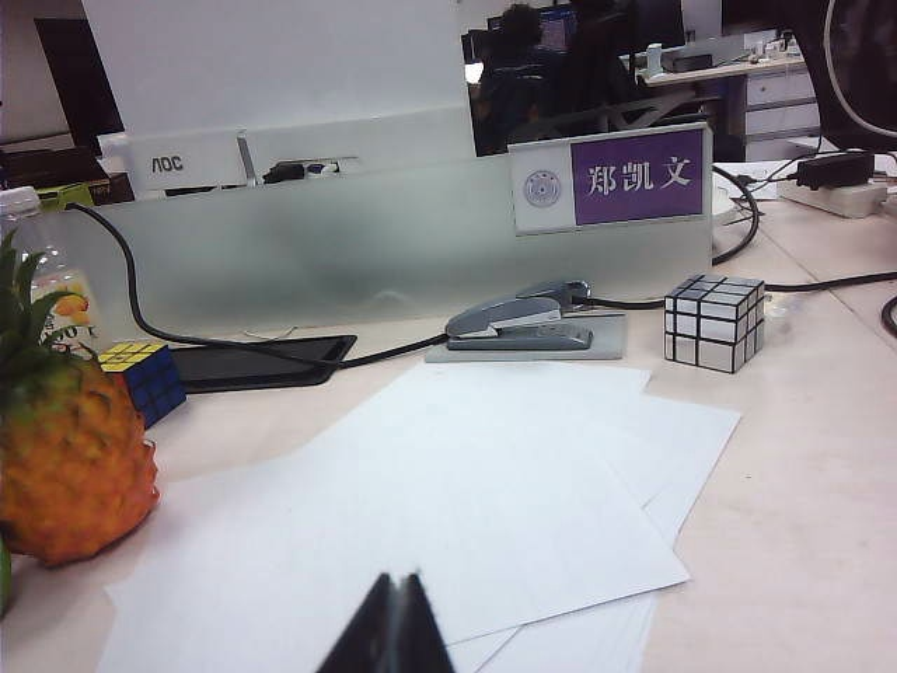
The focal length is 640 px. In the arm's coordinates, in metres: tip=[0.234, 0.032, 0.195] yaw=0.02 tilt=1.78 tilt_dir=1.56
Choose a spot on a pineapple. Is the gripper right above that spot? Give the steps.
Pineapple: at (76, 454)
Where the gripper would land: below the picture
Gap right in the picture ≈ -0.237 m
Gap up in the picture ≈ 0.249 m
Picture right, in the arm's axes = (cos(yaw), sin(yaw)) = (cos(0.02), sin(0.02)) = (1.000, 0.020)
Picture up, in the arm's axes = (-sin(yaw), cos(yaw)) = (-0.020, 1.000)
Move = gap right × picture right + gap up × picture up = -0.237 × (1.000, 0.020) + 0.249 × (-0.020, 1.000) = (-0.242, 0.244) m
Goal = tip + move = (0.234, 0.032) + (-0.242, 0.244) = (-0.008, 0.276) m
Length of the move = √((-0.242)² + 0.244²) = 0.344 m
Lined up (within 0.02 m)? 0.344 ≥ 0.02, so no
